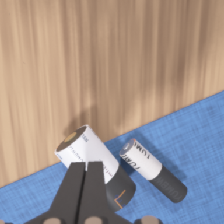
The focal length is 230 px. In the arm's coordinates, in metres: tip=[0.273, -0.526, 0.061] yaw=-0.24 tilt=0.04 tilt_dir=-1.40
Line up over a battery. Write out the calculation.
Battery: pixel (95, 150)
Spot straight below the gripper: (89, 164)
Gap right in the image ≈ 0.003 m
Gap up in the image ≈ 0.007 m
Image right, in the arm's axes = (cos(yaw), sin(yaw)) = (cos(-0.24), sin(-0.24)) = (0.971, -0.238)
Image up, in the arm's axes = (-sin(yaw), cos(yaw)) = (0.238, 0.971)
Move = gap right × image right + gap up × image up = 0.003 × (0.971, -0.238) + 0.007 × (0.238, 0.971) = (0.005, 0.006) m
New position = tip + move = (0.273, -0.526) + (0.005, 0.006) = (0.278, -0.520) m
Distance to move = √(0.005² + 0.006²) = 0.008 m
Already lined up (within 0.02 m)? 0.008 < 0.02, so yes
